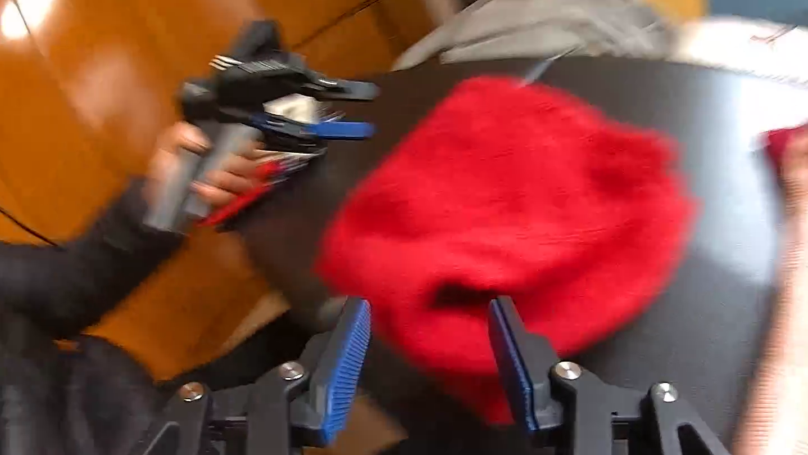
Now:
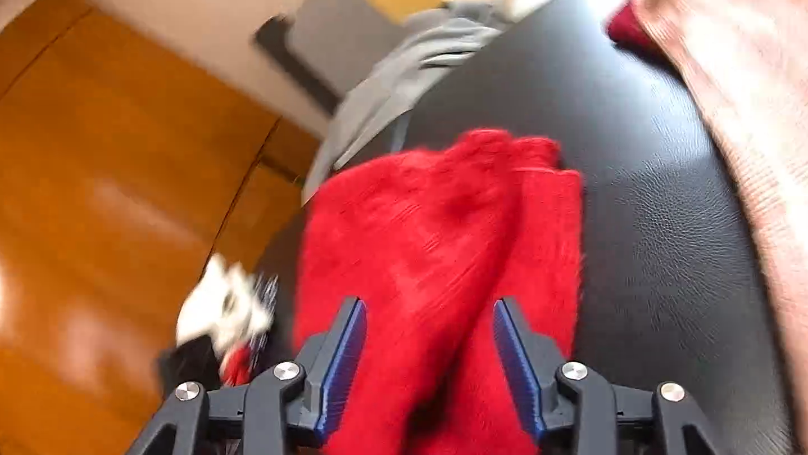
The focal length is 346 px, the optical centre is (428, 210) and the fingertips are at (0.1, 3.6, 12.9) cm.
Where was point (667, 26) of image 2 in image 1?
[806, 180]
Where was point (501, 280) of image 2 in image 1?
[613, 255]
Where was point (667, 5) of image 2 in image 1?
out of view
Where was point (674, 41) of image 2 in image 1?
[803, 194]
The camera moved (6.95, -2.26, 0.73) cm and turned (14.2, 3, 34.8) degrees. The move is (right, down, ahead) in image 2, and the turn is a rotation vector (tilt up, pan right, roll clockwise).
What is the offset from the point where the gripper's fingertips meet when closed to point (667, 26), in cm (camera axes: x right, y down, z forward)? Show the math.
Match in image 1: (806, 180)
Lens distortion: too large to triangulate
Depth ≈ 17.8 cm
Right of the camera ≈ 17.3 cm
Down from the camera ≈ -13.3 cm
Offset = (right, down, depth) - fingertips = (17.3, -13.3, 17.8) - (0.1, 3.6, 12.9) = (17.2, -16.9, 4.9) cm
Between the fingers? no
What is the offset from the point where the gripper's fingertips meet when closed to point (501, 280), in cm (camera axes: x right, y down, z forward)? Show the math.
Match in image 1: (613, 255)
Lens distortion: too large to triangulate
Depth ≈ 21.2 cm
Right of the camera ≈ 4.6 cm
Down from the camera ≈ 4.5 cm
Offset = (right, down, depth) - fingertips = (4.6, 4.5, 21.2) - (0.1, 3.6, 12.9) = (4.5, 0.9, 8.3) cm
Between the fingers? no
